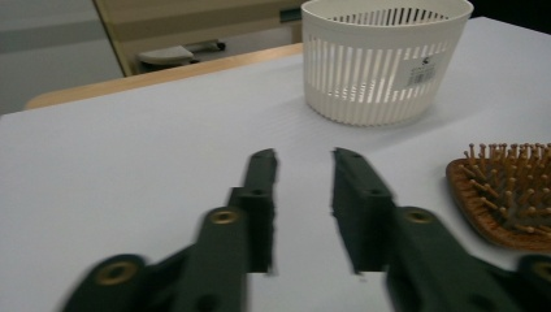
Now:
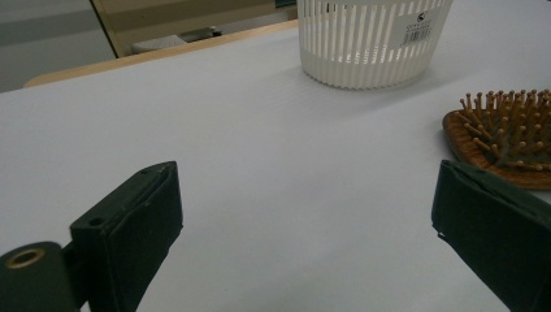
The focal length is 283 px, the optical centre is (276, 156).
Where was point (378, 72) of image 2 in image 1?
[382, 110]
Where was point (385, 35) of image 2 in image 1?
[390, 77]
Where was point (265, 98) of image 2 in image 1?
[268, 131]
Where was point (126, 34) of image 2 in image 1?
[132, 44]
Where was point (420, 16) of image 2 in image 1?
[425, 60]
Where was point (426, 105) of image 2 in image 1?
[429, 147]
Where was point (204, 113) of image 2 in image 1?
[206, 146]
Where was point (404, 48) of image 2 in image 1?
[408, 89]
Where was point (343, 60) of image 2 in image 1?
[347, 97]
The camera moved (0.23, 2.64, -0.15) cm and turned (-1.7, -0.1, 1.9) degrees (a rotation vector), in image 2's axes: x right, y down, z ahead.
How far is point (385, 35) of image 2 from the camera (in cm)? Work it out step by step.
In image 1: (390, 77)
Lens distortion: small
With the camera's turn undone = (390, 77) rotated by (1.7, 0.1, -1.9) degrees = (389, 64)
Parallax in y = 64 - 35 = 29 px
Pixels from centre = 64 - 156 = -92 px
Depth = (focal length * move down - pixels from centre * move ahead) / parallax = (283 * 2.64 - (-92) * (-0.15)) / 29 = (747.12 - 13.8) / 29 = 733.32 / 29 = 25.3 cm
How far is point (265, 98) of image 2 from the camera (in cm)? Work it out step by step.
In image 1: (268, 131)
Lens distortion: small
With the camera's turn undone = (268, 131) rotated by (1.7, 0.1, -1.9) degrees = (268, 123)
Parallax in y = 123 - 98 = 25 px
Pixels from centre = 123 - 156 = -33 px
Depth = (focal length * move down - pixels from centre * move ahead) / parallax = (283 * 2.64 - (-33) * (-0.15)) / 25 = (747.12 - 4.95) / 25 = 742.17 / 25 = 29.7 cm
